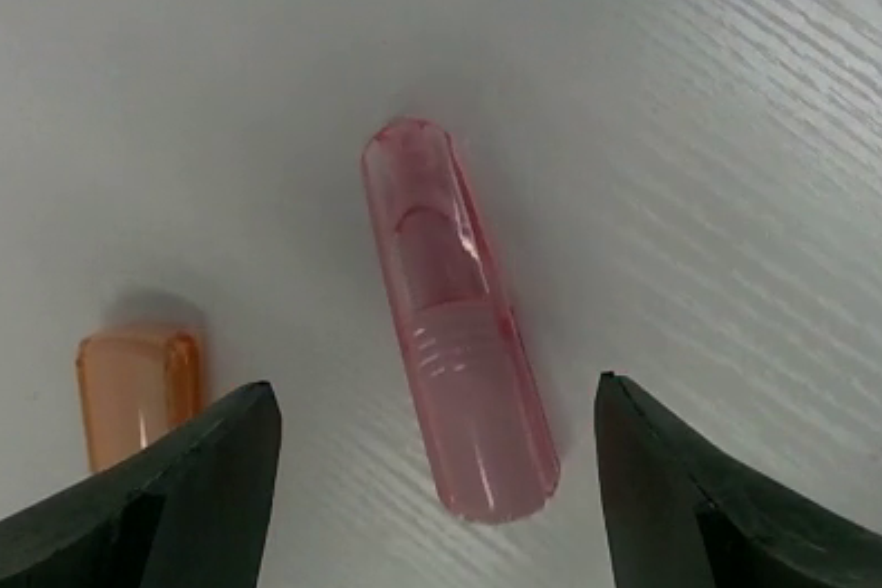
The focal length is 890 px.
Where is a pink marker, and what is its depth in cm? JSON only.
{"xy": [465, 358], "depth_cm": 18.3}
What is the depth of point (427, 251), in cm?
18.3
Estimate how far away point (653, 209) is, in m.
0.181
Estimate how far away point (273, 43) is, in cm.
18.6
